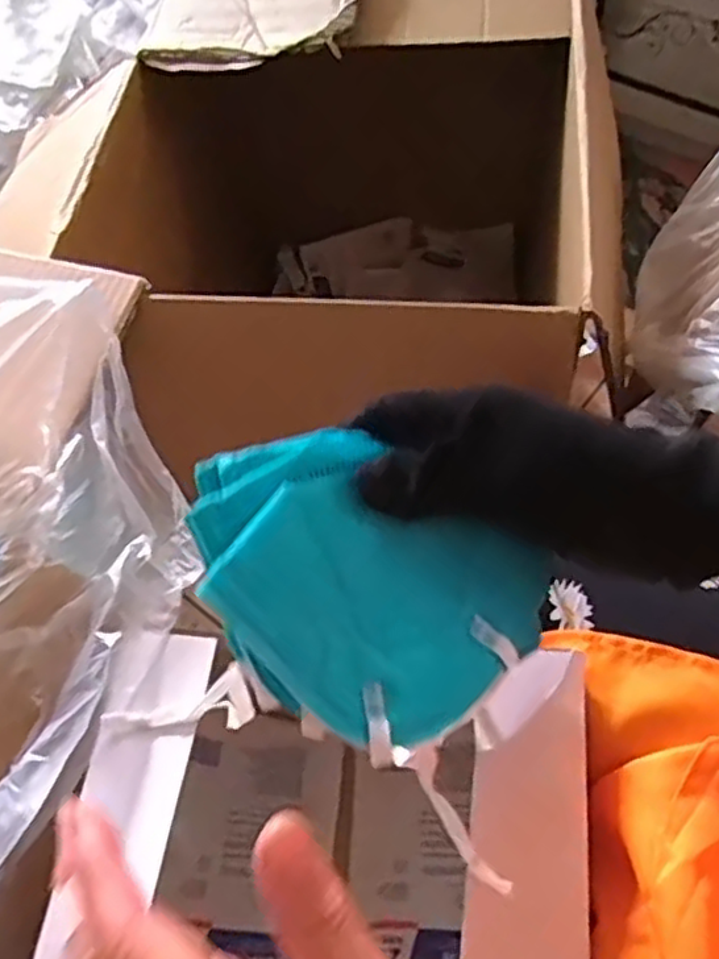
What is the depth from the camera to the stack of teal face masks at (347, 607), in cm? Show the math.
Edges: (195, 467), (501, 672)
Real span across the view: about 13.7 cm
Span in the image = sqrt((501 - 195)^2 + (672 - 467)^2) = 368 px
Focal length: about 790 px
Depth = focal length * real span / span in the image = 790 * 13.7 / 368 = 29.4 cm
